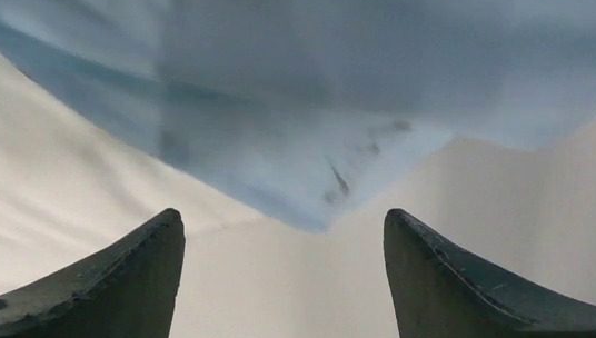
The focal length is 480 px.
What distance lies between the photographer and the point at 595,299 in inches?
14.01

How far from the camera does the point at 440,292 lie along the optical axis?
95 millimetres

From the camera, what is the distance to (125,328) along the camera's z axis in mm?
95

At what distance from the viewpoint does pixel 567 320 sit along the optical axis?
65 millimetres

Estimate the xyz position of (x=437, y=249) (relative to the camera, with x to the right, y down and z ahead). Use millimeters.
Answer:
(31, 18, 107)

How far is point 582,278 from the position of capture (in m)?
0.356

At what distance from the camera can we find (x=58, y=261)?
243 millimetres

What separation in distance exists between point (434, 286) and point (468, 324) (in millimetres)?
18

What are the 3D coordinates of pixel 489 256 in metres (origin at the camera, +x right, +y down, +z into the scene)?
(0.140, 0.064, 0.355)

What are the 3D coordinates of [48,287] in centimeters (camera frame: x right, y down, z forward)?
(-4.7, 2.2, 8.9)

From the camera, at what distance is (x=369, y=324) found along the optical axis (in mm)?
351

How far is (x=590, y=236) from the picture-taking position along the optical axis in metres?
0.357

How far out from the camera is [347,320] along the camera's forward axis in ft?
1.149
